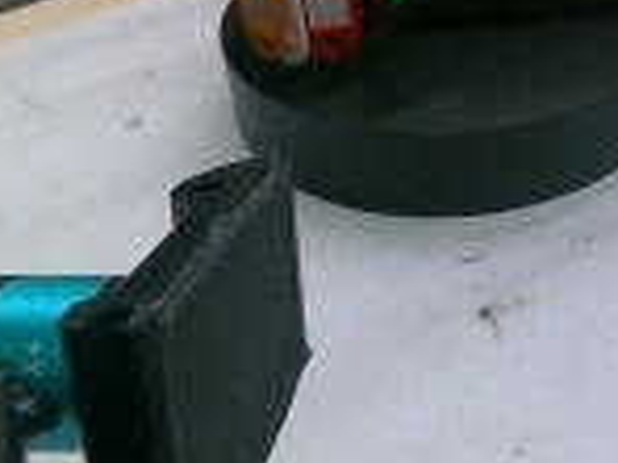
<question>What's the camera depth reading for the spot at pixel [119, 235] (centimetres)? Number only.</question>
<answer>28.5</answer>
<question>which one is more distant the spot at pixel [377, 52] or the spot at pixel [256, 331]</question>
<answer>spot at pixel [377, 52]</answer>
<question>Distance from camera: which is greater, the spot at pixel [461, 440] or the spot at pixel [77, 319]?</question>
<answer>spot at pixel [461, 440]</answer>
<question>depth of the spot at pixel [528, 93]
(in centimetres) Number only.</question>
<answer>30.9</answer>
